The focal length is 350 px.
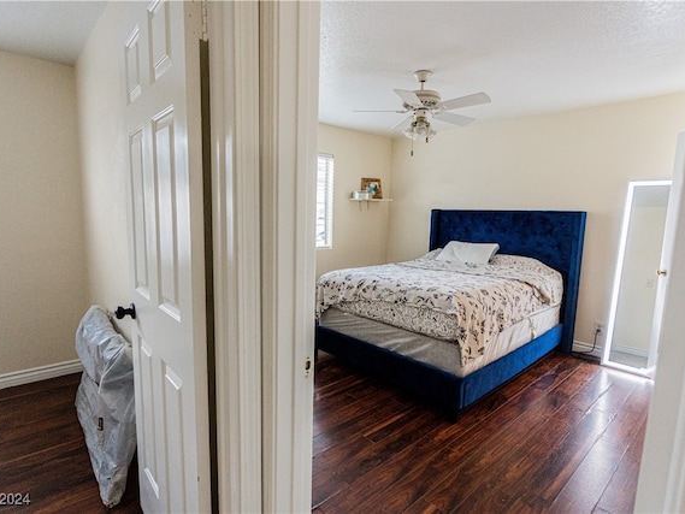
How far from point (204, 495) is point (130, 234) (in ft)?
3.20

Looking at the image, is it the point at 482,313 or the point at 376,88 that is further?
the point at 376,88

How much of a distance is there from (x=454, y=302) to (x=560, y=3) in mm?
1694

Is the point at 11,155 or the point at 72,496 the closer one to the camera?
the point at 72,496

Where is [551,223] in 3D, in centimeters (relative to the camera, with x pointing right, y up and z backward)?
(215, 35, -357)

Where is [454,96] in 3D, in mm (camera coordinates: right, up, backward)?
(1022, 1458, -3176)

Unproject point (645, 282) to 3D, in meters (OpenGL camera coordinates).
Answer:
(2.95, -0.25, -3.36)

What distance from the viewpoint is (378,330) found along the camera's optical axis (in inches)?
108

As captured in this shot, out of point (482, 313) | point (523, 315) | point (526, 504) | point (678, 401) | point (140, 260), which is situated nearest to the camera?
point (678, 401)

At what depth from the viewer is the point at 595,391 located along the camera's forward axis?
272 centimetres

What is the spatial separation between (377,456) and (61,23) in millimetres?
3082

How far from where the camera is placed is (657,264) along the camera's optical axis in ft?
10.6

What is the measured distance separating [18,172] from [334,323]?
261 centimetres

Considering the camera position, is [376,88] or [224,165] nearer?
[224,165]

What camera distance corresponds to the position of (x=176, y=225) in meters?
0.98

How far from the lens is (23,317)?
2.66 m

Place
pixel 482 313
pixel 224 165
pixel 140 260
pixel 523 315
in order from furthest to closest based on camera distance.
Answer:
pixel 523 315 → pixel 482 313 → pixel 140 260 → pixel 224 165

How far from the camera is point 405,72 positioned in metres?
2.69

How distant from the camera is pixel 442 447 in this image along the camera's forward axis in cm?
203

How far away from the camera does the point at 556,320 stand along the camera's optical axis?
11.4 ft

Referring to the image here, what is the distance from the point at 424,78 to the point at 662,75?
172 cm

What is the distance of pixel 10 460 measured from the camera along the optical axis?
1890 millimetres

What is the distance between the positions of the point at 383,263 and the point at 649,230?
3.09 meters
